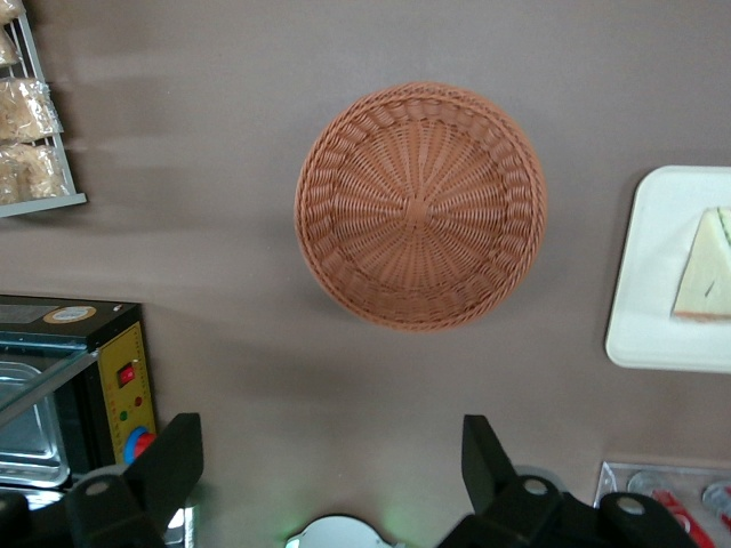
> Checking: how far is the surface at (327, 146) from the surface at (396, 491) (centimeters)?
54.2cm
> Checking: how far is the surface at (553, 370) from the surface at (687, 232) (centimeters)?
24.3cm
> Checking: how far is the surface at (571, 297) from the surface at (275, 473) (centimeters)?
53.2cm
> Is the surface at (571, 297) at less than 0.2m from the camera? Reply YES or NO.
NO
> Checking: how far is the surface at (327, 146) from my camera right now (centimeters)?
51.0cm
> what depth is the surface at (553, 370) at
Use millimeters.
622mm
